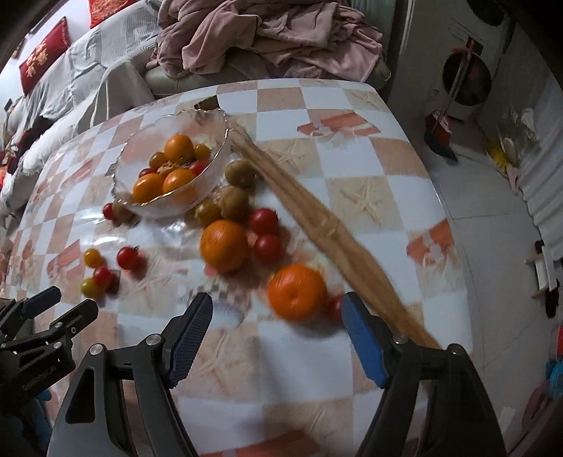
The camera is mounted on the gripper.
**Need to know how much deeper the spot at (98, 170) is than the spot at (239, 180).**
5.3 cm

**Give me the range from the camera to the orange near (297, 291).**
12.5 cm

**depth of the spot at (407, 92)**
86.9 cm

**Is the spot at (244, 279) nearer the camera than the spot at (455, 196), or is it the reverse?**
the spot at (244, 279)

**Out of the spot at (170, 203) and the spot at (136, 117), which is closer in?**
the spot at (170, 203)

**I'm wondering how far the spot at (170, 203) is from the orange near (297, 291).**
11.4 cm

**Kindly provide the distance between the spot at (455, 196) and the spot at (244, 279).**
121.9 cm

